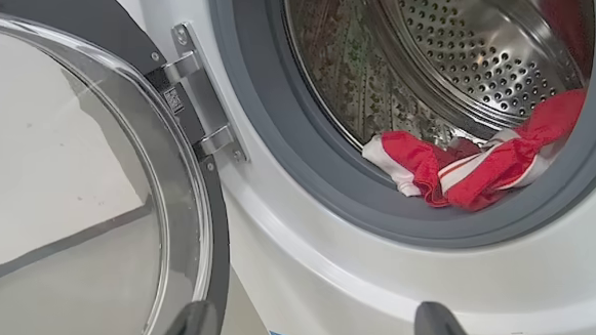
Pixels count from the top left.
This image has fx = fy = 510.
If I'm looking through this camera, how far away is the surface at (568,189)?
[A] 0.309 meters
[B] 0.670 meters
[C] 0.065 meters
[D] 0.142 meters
A

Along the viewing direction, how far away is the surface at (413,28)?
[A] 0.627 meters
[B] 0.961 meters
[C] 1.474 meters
A

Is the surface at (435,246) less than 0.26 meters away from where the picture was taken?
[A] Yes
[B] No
B

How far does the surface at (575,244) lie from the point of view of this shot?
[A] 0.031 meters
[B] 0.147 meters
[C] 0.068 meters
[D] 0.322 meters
D

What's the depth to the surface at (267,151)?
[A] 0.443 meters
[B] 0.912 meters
A

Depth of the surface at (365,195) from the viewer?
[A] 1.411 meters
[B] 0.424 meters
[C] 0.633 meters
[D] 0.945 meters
B

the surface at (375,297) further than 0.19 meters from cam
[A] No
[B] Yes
B

